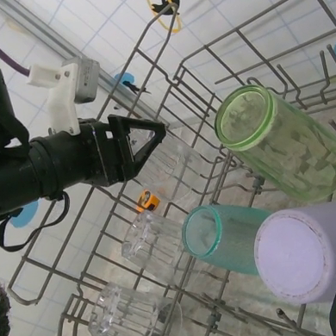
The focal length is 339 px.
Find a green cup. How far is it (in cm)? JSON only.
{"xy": [283, 142], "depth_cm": 29.5}
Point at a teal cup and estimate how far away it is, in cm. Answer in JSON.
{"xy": [226, 237], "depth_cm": 32.6}
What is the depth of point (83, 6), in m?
0.65
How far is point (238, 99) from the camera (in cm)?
31.6
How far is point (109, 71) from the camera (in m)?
0.83
